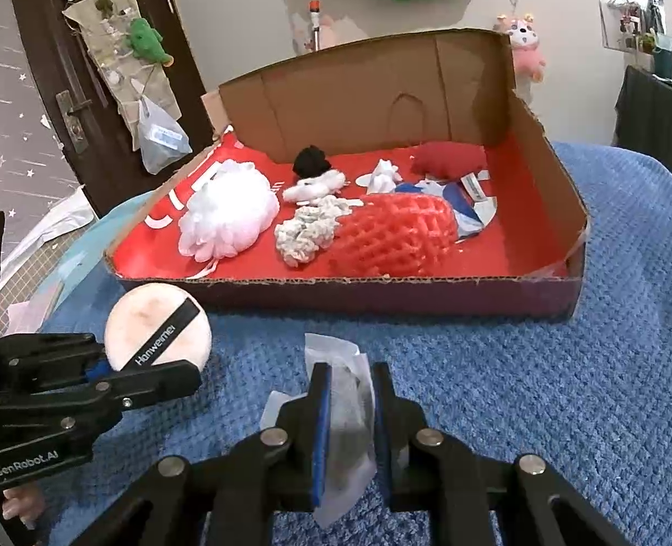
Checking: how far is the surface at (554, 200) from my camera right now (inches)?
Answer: Around 6.6 inches.
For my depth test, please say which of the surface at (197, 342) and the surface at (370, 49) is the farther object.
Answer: The surface at (370, 49).
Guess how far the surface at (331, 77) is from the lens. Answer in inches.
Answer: Around 13.3 inches.
